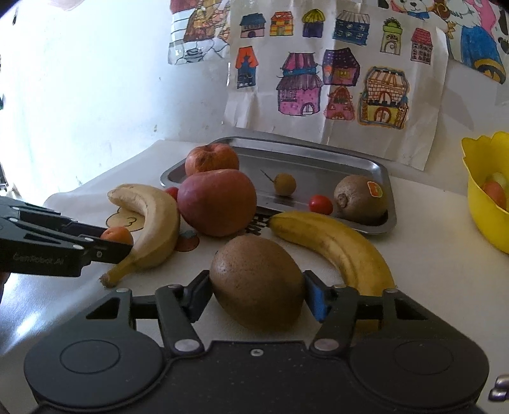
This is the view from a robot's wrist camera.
### Answer farther or closer: relative to the camera, which way must the apple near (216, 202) move to reach the tray near (318, 167)?
farther

### In the robot's view, is the apple wider than 5.1 centimeters? True or false?
true

### Compared to the small red cherry tomato near (320, 204), is the apple more to the left or to the right in this photo?
left

### Relative to the apple, is the tray near (318, 167) on the left or the right in the image?
right

